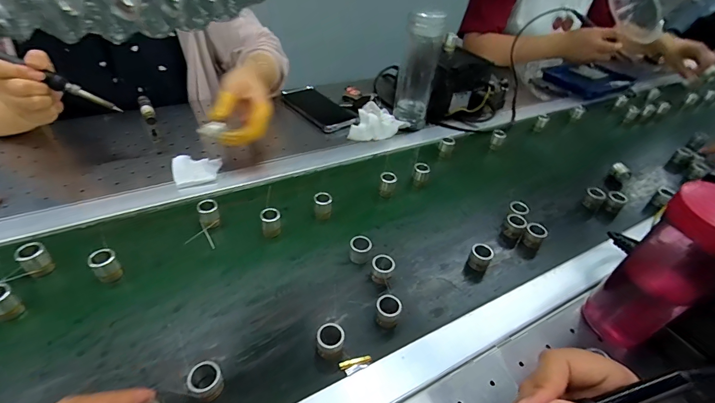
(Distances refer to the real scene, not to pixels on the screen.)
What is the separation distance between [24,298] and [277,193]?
0.926 feet

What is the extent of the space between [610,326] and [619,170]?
0.396 metres

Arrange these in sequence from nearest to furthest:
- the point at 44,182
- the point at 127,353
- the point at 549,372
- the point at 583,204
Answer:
the point at 549,372 → the point at 127,353 → the point at 44,182 → the point at 583,204

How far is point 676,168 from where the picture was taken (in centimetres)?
77.9

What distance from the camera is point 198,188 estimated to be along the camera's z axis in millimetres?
500

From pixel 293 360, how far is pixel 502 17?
1270mm

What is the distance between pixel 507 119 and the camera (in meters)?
0.813

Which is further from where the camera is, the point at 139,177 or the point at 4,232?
the point at 139,177

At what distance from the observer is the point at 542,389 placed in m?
0.216

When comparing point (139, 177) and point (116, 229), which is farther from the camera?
point (139, 177)

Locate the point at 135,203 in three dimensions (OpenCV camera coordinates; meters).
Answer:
(-0.292, 0.002, 0.472)

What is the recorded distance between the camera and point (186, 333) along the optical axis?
1.141 feet

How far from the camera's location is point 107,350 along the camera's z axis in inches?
12.96

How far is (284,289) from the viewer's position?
1.286 ft

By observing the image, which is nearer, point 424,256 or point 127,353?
point 127,353

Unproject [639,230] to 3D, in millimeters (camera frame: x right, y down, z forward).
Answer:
(364, 38, 463)

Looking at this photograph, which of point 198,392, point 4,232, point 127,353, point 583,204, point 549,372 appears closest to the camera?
point 549,372

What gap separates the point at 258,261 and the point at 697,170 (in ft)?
2.863

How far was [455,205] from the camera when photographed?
56.6cm

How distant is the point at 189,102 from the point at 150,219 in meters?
0.342

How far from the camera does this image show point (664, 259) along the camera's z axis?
35.2 cm

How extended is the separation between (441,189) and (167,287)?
0.422 meters

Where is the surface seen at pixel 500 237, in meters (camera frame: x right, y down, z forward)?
(0.193, 0.049, 0.483)
